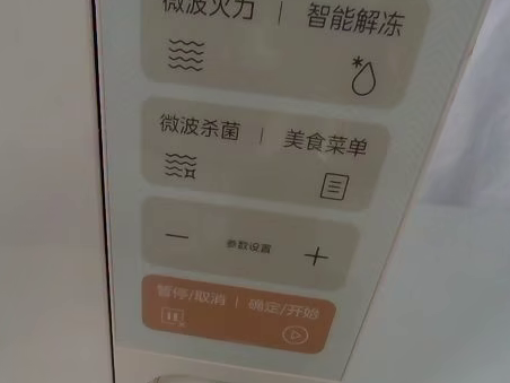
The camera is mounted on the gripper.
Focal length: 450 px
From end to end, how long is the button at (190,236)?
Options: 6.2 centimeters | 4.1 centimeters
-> 6.2 centimeters
